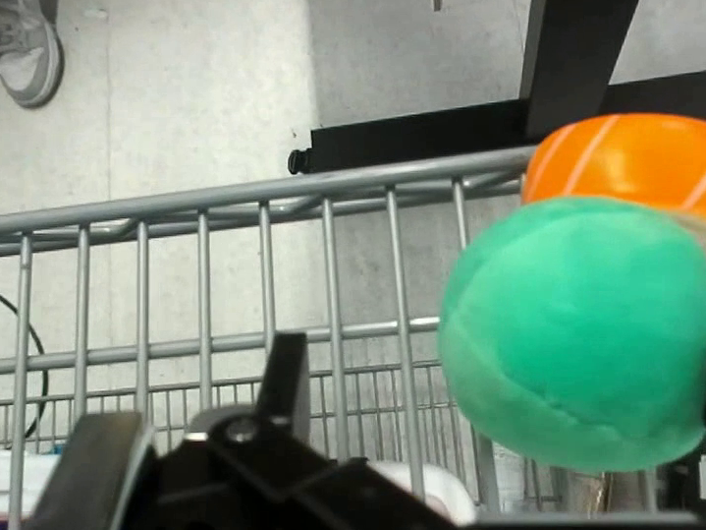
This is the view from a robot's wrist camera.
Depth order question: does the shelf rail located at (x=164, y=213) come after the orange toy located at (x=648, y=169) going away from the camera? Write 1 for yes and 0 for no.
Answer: 1
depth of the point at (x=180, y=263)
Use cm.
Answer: 103.3 cm
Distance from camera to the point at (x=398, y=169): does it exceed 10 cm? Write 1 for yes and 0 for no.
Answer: 1
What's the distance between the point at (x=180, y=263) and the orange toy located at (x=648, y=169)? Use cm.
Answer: 91.7 cm
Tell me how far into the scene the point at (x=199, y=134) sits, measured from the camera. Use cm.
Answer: 108.2 cm
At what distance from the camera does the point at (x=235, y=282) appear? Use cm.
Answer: 100.8 cm
